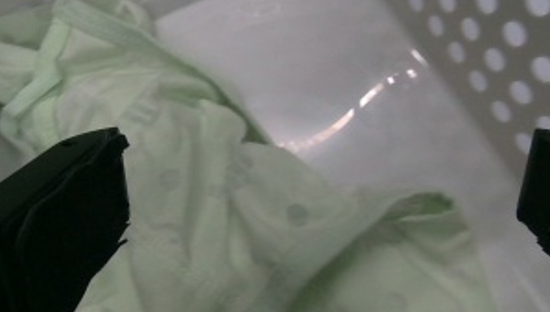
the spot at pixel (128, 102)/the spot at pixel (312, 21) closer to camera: the spot at pixel (128, 102)
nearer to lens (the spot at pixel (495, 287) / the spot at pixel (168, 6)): the spot at pixel (495, 287)
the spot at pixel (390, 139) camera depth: 0.17 metres
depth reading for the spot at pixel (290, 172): 0.15 metres
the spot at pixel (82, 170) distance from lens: 0.08 metres
